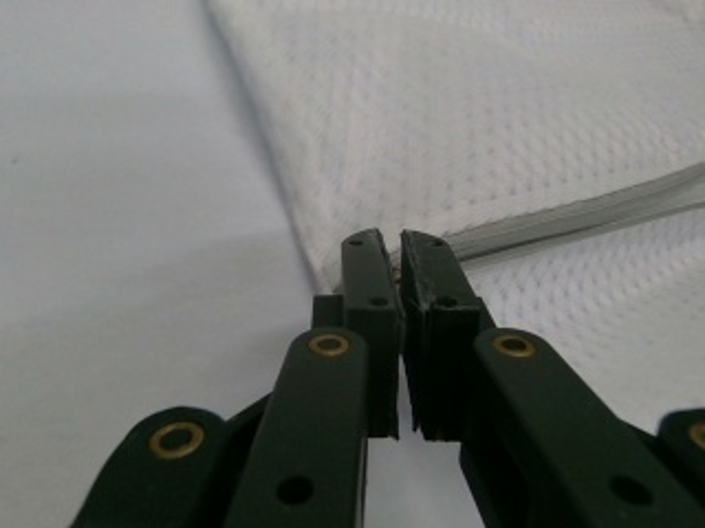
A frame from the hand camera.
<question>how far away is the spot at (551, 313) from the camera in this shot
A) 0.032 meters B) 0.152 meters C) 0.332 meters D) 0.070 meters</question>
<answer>B</answer>
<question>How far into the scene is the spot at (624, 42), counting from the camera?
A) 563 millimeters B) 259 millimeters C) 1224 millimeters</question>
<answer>B</answer>
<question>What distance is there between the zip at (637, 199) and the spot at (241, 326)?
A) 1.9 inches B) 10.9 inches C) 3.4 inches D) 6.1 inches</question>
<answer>D</answer>
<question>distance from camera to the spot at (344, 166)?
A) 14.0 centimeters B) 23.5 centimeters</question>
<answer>A</answer>
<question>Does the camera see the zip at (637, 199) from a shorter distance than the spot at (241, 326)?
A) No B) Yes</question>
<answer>A</answer>
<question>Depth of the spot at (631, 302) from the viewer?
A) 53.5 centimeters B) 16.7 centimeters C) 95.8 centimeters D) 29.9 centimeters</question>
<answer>B</answer>
